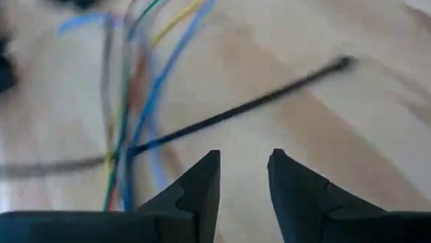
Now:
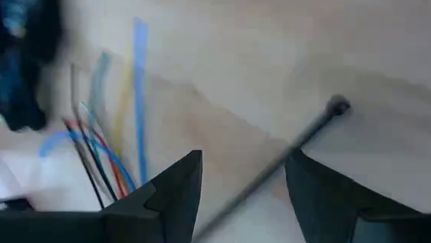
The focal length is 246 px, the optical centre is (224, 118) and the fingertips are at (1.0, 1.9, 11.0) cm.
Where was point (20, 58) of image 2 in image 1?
out of view
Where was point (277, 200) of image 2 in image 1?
[272, 120]
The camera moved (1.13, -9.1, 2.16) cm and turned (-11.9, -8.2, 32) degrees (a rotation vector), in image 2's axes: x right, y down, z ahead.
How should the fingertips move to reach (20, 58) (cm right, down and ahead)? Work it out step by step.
In image 1: out of view, so can't triangulate
Depth by eye ≈ 23.3 cm
Right of the camera ≈ -19.6 cm
Down from the camera ≈ -5.7 cm
From the fingertips = (right, down, depth) - fingertips = (-19.6, -5.7, 23.3) - (1.0, 1.9, 11.0) = (-20.6, -7.6, 12.3) cm
If I closed now, would that point be between the fingertips? no
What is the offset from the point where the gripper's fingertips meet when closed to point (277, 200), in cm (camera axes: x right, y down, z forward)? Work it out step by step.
In image 1: (272, 120)
Lens distortion: small
Without the rotation = (272, 120) rotated by (11.9, 8.2, -32) degrees = (289, 32)
Shift in y = 32 - 200 = -168 px
Pixels from centre = 32 - 118 = -86 px
Depth = (focal length · move down - pixels from centre · move ahead) / shift = (246 · (-9.1) - (-86) · 2.16) / (-168) = (-2238.6 - (-185.76)) / (-168) = -2052.84 / (-168) = 12.2 cm
Right of the camera = (x - centre x) · depth / focal length = (277 - 224) · 12.2 / 246 = 2.6 cm
Down from the camera = (y - centre y) · depth / focal length = (200 - 118) · 12.2 / 246 = 4.1 cm
From the fingertips = (right, down, depth) - fingertips = (2.6, 4.1, 12.2) - (1.0, 1.9, 11.0) = (1.6, 2.2, 1.2) cm
If I closed now, would that point be between the fingertips? no
